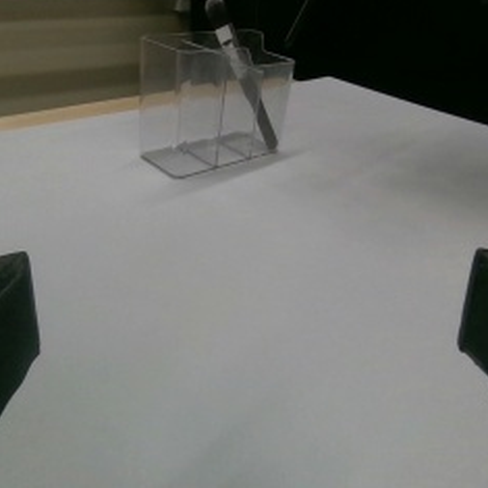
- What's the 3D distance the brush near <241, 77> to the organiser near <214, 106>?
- 32mm
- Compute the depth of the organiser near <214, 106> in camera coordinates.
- 354mm
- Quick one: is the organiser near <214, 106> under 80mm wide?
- no
